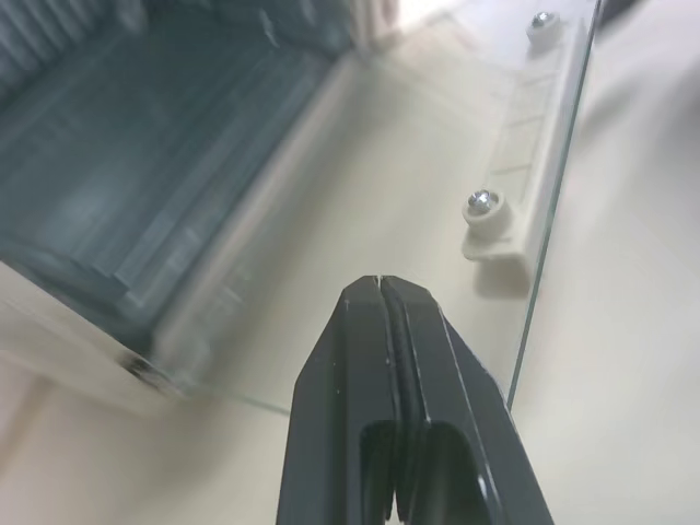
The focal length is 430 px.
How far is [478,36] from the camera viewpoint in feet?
1.093

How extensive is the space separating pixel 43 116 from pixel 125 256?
0.144 metres

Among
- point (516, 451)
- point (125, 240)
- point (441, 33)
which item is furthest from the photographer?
point (441, 33)

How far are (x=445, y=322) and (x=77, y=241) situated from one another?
0.234 m

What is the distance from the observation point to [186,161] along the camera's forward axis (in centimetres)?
26.3

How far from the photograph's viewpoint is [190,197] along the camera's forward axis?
9.77 inches

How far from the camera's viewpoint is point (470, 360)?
6.8 cm

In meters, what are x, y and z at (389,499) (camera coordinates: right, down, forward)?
(0.006, 0.034, 0.061)

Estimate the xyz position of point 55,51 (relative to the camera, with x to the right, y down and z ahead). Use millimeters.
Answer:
(-212, -153, 307)

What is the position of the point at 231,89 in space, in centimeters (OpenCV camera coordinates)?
(-8.0, -11.9, 29.2)

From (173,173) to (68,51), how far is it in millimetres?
151

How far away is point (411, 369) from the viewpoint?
0.064 meters

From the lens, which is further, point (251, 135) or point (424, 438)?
point (251, 135)

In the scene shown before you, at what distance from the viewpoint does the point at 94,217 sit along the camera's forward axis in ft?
0.804

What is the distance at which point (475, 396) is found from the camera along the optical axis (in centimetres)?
6.2

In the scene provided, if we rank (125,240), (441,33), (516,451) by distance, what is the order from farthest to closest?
1. (441,33)
2. (125,240)
3. (516,451)

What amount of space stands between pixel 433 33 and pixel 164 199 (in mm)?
250

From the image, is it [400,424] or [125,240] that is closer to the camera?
[400,424]

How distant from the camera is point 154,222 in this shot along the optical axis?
24.0 centimetres

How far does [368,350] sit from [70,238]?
0.767ft

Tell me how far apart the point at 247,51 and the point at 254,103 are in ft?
0.174

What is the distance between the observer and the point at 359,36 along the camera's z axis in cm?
29.0
